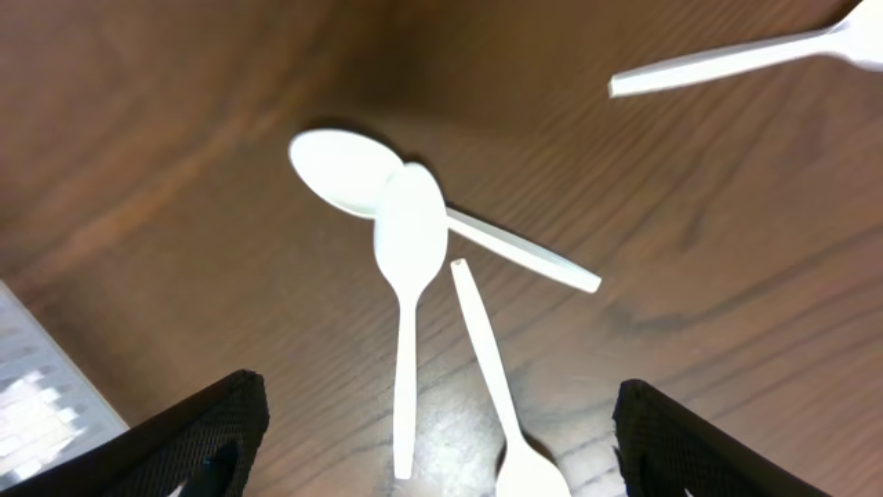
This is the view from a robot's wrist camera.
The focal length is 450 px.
Q1. Can you confirm the crossed spoons seen at column 407, row 262 lies to the right of the end effector? Return JSON.
A1. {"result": false}

Q2. Tell me whether the white basket seen at column 35, row 373 is left or right of the end effector. Return JSON.
A2. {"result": "left"}

Q3. How much more forward travel do the fingers need to be level with the white basket seen at column 35, row 373? Answer in inches. Return JSON.
A3. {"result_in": 5}

Q4. Would a 8.6 inches advance of the TCP along its approach vector fall short of the crossed spoons seen at column 407, row 262? Return JSON.
A4. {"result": false}

